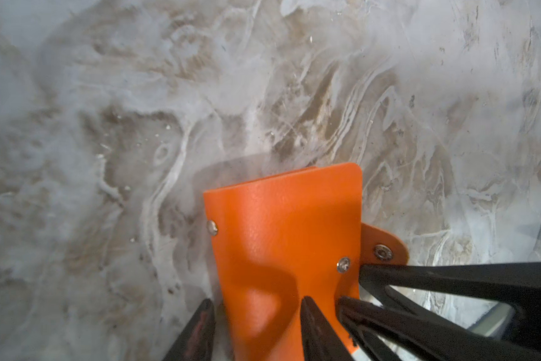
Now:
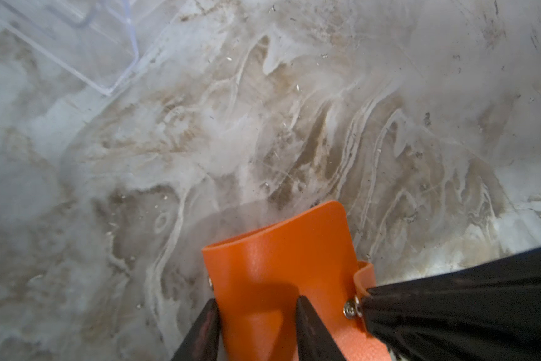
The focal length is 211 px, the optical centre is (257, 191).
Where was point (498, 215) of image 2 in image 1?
[446, 196]
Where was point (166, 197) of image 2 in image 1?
[169, 126]
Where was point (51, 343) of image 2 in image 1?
[25, 271]
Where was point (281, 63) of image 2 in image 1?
[299, 8]
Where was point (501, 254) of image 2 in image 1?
[443, 227]
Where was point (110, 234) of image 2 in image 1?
[101, 157]
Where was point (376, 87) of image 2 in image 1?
[378, 59]
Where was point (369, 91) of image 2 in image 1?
[371, 62]
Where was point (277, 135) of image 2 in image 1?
[286, 85]
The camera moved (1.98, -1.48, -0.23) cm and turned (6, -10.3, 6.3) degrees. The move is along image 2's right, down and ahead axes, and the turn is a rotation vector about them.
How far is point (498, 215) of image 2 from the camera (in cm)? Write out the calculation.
In image 1: (446, 196)
Lens distortion: small
Without the rotation = (446, 196) rotated by (-6, 10.3, -6.3) degrees = (530, 194)
Disparity in x = 530 - 498 = 32 px
Pixels from centre = 530 - 257 = 273 px
Depth = (focal length * move right - pixels from centre * move ahead) / disparity = (211 * 1.98 - 273 * (-0.23)) / 32 = (417.78 - (-62.79)) / 32 = 480.57 / 32 = 15.0 cm
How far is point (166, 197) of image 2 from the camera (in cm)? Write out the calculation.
In image 1: (169, 126)
Lens distortion: small
Without the rotation = (169, 126) rotated by (-6, 10.3, -6.3) degrees = (207, 160)
Disparity in x = 207 - 166 = 41 px
Pixels from centre = 207 - 257 = -50 px
Depth = (focal length * move right - pixels from centre * move ahead) / disparity = (211 * 1.98 - (-50) * (-0.23)) / 41 = (417.78 - 11.5) / 41 = 406.28 / 41 = 9.9 cm
